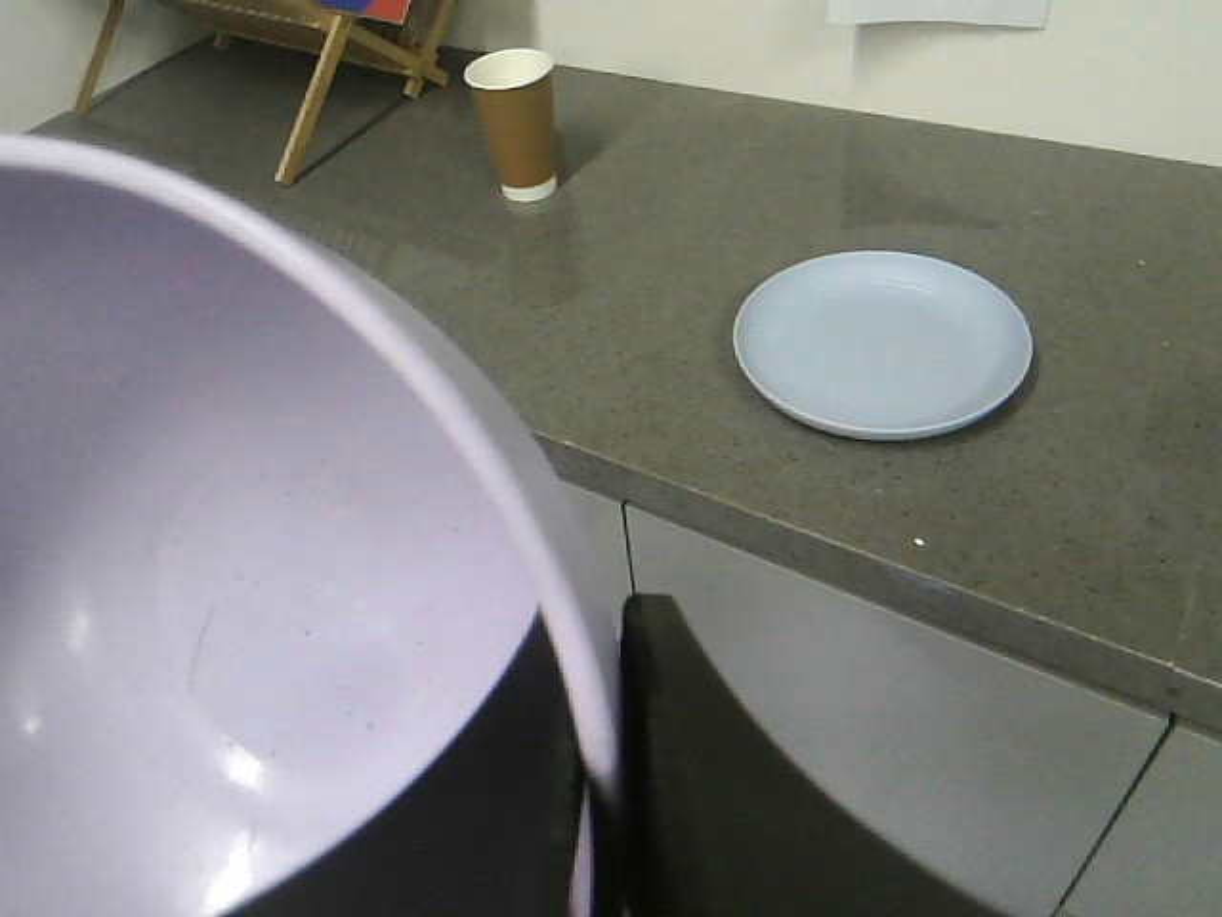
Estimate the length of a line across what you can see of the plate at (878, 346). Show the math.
Actual size ~ 21.8 cm
Edge pixels: (736, 346), (1032, 346)
Size in pixels = 1032 - 736 = 296 px
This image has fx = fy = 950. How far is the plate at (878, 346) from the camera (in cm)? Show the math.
Distance = focal length * actual size / size in pixels = 950 * 21.8 / 296 = 70.0 cm
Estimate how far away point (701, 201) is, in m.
0.967
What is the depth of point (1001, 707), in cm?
66.2
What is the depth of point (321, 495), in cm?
15.3
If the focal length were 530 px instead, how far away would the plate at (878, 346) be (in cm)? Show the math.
Distance = focal length * actual size / size in pixels = 530 * 21.8 / 296 = 39.0 cm
